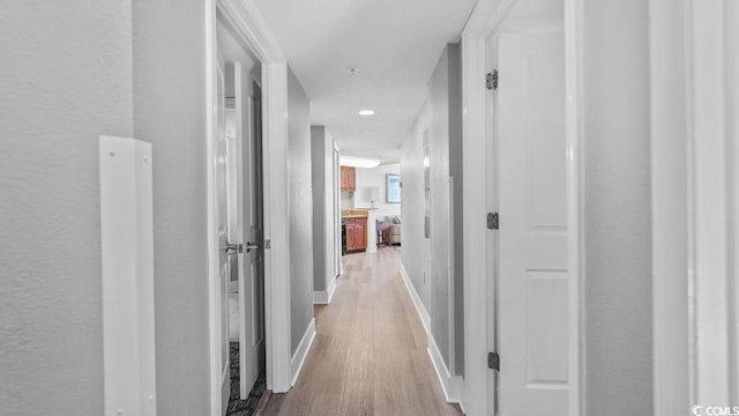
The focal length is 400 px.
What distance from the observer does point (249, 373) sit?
2.37m

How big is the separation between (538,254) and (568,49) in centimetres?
113

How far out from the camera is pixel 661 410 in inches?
29.8

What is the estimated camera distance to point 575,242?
102 cm

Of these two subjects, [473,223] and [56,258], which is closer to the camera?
[56,258]

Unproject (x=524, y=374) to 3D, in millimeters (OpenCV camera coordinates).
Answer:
(753, 809, 1935)

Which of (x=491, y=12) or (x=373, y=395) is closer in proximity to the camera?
(x=491, y=12)

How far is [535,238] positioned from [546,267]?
15cm

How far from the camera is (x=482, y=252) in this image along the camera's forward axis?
207cm

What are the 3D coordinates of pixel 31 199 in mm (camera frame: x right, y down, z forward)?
(-502, -13, 593)

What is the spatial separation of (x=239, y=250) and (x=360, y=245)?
7.04m

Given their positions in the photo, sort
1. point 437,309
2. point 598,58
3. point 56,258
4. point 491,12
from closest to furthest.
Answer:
point 56,258 < point 598,58 < point 491,12 < point 437,309

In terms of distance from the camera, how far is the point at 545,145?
1918 millimetres

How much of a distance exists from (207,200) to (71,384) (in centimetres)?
69

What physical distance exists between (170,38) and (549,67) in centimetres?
166

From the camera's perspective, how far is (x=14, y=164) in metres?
0.57

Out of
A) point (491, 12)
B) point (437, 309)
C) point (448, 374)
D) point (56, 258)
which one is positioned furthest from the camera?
point (437, 309)

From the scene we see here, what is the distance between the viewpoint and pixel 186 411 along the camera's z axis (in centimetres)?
112

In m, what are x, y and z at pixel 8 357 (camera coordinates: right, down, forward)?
(-0.50, 0.21, 0.55)

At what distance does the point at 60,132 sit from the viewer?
638 mm

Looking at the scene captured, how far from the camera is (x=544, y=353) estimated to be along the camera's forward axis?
1931 mm

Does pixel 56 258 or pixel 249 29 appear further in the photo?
pixel 249 29

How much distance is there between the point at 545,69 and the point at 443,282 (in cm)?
139
